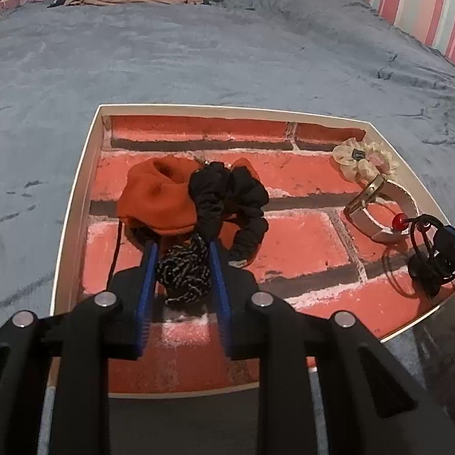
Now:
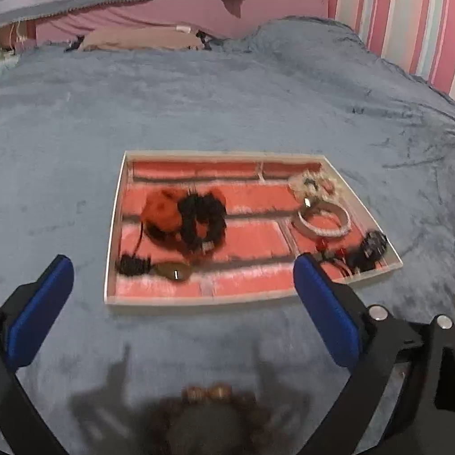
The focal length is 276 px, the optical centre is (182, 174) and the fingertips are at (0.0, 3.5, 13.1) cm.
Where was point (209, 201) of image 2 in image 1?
[244, 180]
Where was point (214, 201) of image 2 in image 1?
[251, 179]
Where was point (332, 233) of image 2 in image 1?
[400, 230]
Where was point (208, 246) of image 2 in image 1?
[237, 261]
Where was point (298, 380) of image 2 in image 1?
out of view
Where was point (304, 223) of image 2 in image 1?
[367, 214]
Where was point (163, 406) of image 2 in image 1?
out of view
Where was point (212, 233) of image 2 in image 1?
[245, 238]
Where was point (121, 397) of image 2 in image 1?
out of view
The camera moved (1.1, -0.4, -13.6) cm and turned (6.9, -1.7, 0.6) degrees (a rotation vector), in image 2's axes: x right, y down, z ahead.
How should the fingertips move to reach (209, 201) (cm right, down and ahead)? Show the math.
In image 1: (244, 180)
Lens distortion: small
With the camera's turn undone = (244, 180) rotated by (-6.9, 1.7, -0.6) degrees = (254, 213)
Parallax in x = 254 - 209 = 45 px
Pixels from centre = 254 - 182 = 72 px
Depth = (focal length * move right - pixels from centre * move ahead) / parallax = (276 * 1.1 - 72 * (-13.6)) / 45 = (303.6 - (-979.2)) / 45 = 1282.8 / 45 = 28.5 cm
Right of the camera = (x - centre x) * depth / focal length = (209 - 182) * 28.5 / 276 = 2.8 cm
Down from the camera = (y - centre y) * depth / focal length = (201 - 174) * 28.5 / 276 = 2.8 cm
Offset = (right, down, depth) - fingertips = (2.8, 2.8, 28.5) - (0.0, 3.5, 13.1) = (2.8, -0.7, 15.4) cm
Would closing now pinch that exact spot? no
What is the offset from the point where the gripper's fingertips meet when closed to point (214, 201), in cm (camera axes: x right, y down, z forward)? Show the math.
In image 1: (251, 179)
Lens distortion: small
With the camera's turn undone = (251, 179) rotated by (-6.9, 1.7, -0.6) degrees = (261, 212)
Parallax in x = 261 - 214 = 47 px
Pixels from centre = 261 - 182 = 79 px
Depth = (focal length * move right - pixels from centre * move ahead) / parallax = (276 * 1.1 - 79 * (-13.6)) / 47 = (303.6 - (-1074.4)) / 47 = 1378 / 47 = 29.3 cm
Right of the camera = (x - centre x) * depth / focal length = (214 - 182) * 29.3 / 276 = 3.4 cm
Down from the camera = (y - centre y) * depth / focal length = (201 - 174) * 29.3 / 276 = 2.9 cm
Offset = (right, down, depth) - fingertips = (3.4, 2.9, 29.3) - (0.0, 3.5, 13.1) = (3.4, -0.6, 16.2) cm
Would closing now pinch that exact spot? no
